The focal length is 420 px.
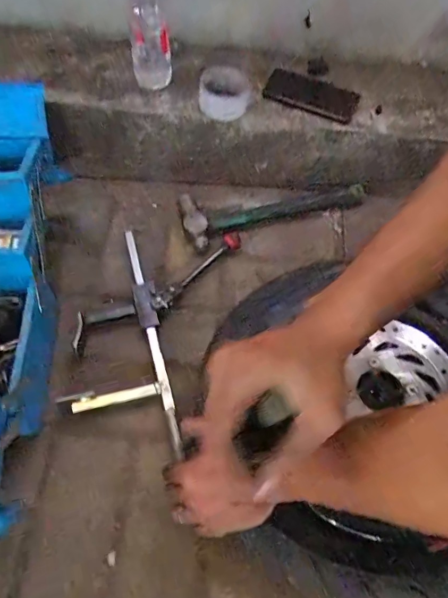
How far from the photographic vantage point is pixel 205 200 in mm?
751

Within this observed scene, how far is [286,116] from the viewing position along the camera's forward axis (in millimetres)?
716

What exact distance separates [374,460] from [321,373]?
6.4 cm

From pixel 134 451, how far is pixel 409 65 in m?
0.779

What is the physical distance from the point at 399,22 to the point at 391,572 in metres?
0.825

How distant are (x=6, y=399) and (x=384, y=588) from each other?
0.480 m

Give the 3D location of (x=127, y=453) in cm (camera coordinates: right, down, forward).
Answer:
(-12.8, 20.5, 54.5)

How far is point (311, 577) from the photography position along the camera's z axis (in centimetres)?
47.6

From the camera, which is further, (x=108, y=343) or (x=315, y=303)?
(x=108, y=343)

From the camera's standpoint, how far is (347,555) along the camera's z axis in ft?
1.561

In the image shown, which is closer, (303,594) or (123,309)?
(303,594)

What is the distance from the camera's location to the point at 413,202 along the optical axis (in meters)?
0.365

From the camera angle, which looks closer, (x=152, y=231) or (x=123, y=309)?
(x=123, y=309)

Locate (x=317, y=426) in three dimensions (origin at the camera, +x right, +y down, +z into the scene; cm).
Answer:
(6.1, 8.4, 27.3)

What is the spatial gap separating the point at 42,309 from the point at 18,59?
1.695ft

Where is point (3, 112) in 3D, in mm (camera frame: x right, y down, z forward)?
(-341, -289, 645)

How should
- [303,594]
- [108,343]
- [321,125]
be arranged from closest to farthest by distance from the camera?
[303,594] < [108,343] < [321,125]

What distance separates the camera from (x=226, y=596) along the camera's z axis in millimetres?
473

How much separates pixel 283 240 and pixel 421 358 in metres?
0.318

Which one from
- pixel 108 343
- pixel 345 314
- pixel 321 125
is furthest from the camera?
pixel 321 125

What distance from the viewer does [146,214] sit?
2.443 feet

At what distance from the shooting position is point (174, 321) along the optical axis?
0.650 m

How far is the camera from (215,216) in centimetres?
73.5
